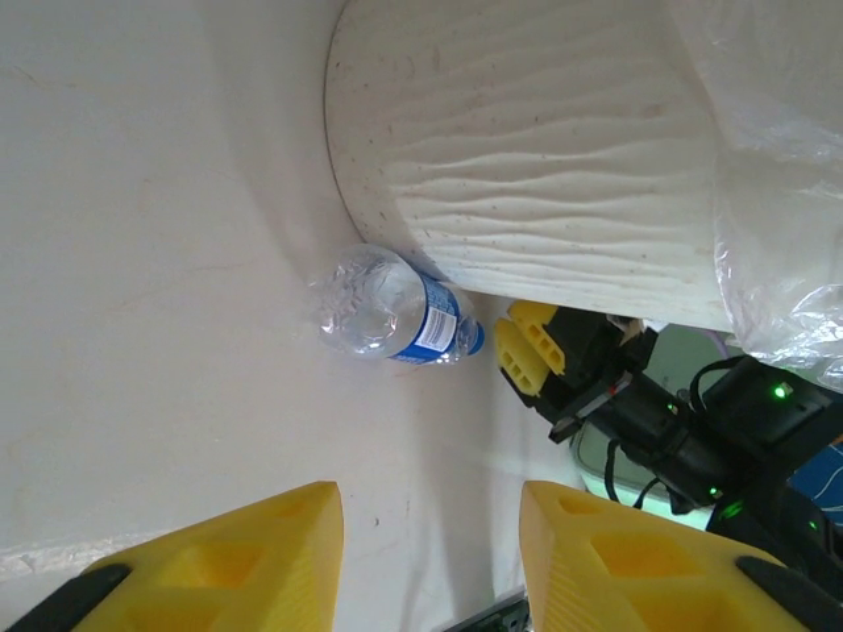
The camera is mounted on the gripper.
Q: For the bottle, is its width over 3 inches?
A: No
Q: How far does the bottle lie from the point of view of this shot? No need to be exact.
A: ~11 inches
